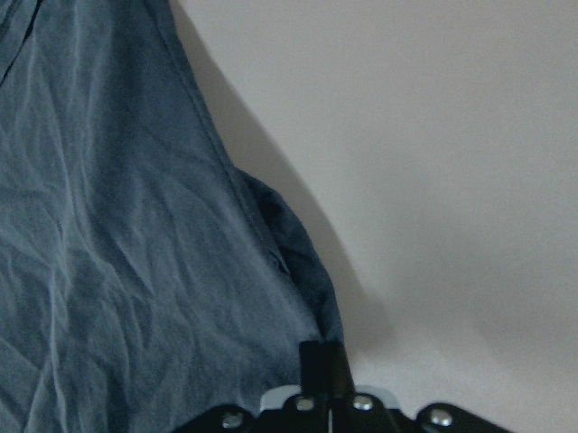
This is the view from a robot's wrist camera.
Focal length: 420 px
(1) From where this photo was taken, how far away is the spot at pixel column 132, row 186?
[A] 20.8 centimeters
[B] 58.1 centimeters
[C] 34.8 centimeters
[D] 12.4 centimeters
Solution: [A]
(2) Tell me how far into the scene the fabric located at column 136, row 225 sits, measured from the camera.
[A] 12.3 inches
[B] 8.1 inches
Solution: [B]
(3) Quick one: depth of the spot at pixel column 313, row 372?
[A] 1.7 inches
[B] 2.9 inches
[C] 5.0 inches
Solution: [C]
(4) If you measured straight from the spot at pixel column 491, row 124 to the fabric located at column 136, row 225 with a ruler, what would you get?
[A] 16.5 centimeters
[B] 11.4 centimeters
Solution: [A]
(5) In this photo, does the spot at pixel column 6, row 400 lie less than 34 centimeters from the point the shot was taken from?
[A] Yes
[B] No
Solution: [A]
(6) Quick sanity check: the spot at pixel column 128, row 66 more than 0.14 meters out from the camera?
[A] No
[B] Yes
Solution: [B]
